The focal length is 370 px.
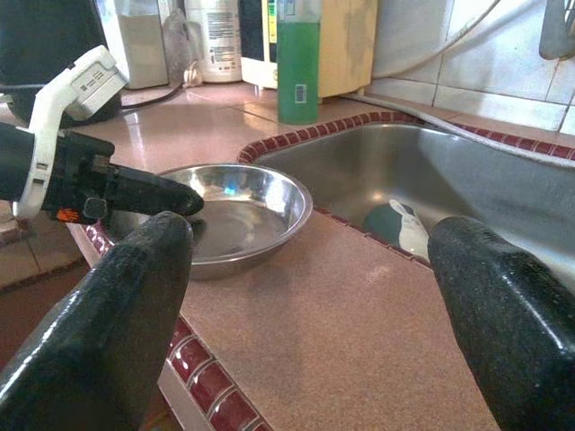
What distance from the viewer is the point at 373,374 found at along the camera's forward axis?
0.546 ft

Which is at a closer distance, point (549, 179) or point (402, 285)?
point (402, 285)

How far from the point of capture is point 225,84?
30.86 inches

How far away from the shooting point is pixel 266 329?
191mm

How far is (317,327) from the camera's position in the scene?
192 millimetres

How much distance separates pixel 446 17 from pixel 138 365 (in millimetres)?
642

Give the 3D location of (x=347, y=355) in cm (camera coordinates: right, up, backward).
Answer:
(2.9, -7.1, -17.6)

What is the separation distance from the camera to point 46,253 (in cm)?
50.2

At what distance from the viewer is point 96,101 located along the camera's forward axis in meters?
0.229

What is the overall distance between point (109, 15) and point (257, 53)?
0.977ft

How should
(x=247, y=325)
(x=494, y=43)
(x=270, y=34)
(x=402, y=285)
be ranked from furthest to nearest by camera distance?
(x=270, y=34)
(x=494, y=43)
(x=402, y=285)
(x=247, y=325)

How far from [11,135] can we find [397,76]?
1.952 ft

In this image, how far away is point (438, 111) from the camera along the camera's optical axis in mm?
584

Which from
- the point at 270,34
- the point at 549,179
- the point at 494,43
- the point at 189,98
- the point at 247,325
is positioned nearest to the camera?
the point at 247,325

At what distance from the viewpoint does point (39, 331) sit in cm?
5.6

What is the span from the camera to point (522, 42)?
0.489m

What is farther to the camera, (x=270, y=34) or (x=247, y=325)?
(x=270, y=34)

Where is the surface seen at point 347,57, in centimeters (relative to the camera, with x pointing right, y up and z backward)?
(9.6, 24.7, -58.3)

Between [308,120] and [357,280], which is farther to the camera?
[308,120]

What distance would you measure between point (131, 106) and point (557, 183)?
2.077 feet

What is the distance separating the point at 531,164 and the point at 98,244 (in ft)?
1.587

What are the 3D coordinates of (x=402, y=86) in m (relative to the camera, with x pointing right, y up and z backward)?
(0.204, 0.220, -0.642)

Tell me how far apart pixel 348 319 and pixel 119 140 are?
0.401 m
